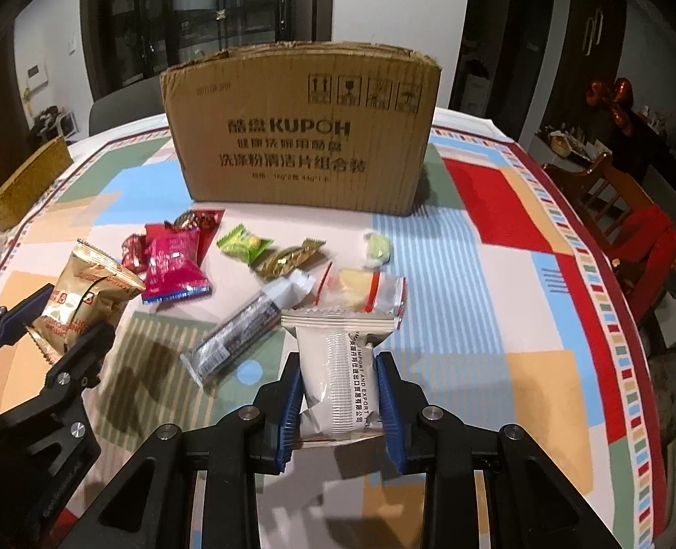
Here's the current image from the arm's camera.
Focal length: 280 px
camera range gap the surface at (368, 118) over the surface at (252, 420) (centimeters) = 12
the surface at (343, 247) z distance from camera (centimeters) = 23
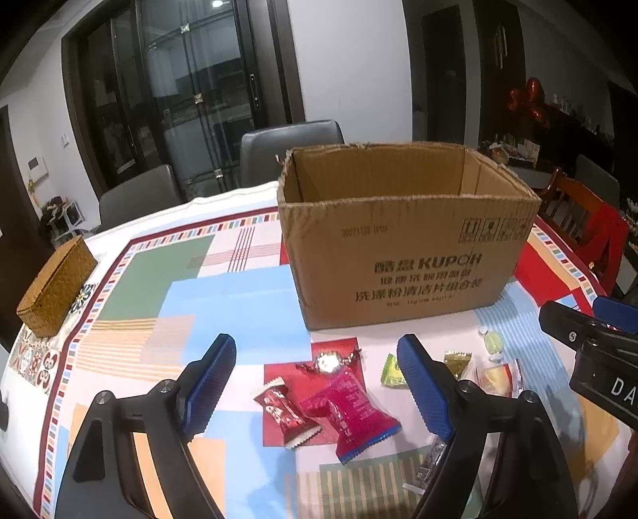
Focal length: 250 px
camera range gap the surface at (153, 135) over the surface at (256, 263) (centimeters) = 74
the surface at (260, 457) z distance from camera (centimeters) = 16
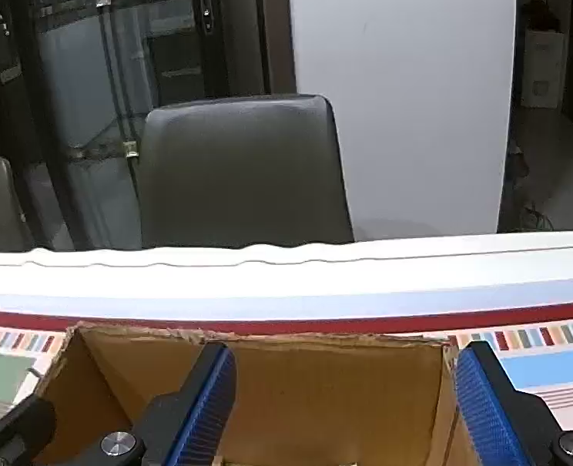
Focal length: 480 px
the surface at (151, 71) z distance from camera (centimeters) = 138
